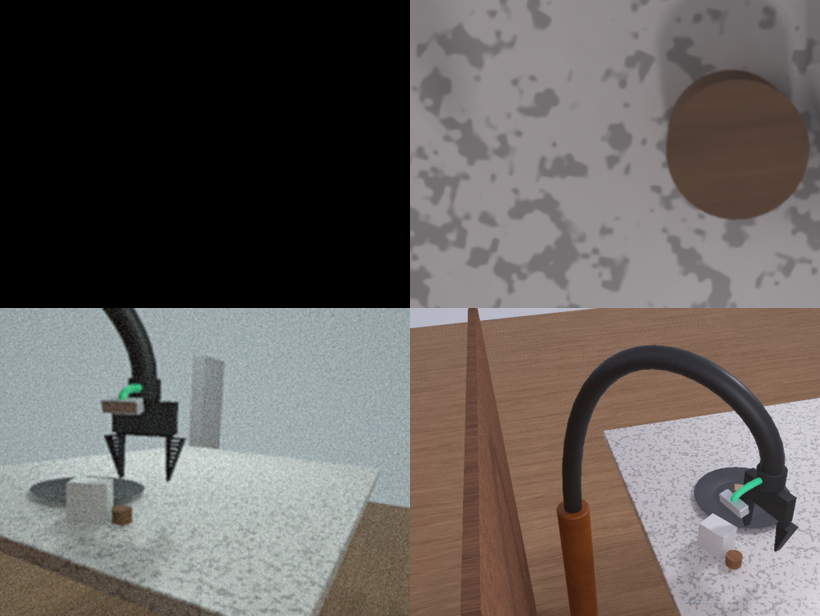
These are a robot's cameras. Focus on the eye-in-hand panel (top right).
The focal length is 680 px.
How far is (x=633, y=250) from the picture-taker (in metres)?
0.217

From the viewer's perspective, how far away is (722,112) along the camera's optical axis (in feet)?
0.583

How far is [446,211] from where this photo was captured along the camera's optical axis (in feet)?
0.721

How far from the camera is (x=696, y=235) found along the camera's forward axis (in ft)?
0.701

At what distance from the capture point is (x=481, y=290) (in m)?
0.225

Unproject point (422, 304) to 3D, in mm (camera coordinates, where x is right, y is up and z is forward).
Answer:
(-63, -49, 227)

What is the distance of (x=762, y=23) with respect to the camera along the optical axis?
198 mm

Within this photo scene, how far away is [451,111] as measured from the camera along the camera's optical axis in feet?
0.697

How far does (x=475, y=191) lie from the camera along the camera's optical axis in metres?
0.217

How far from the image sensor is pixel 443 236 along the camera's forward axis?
0.222m
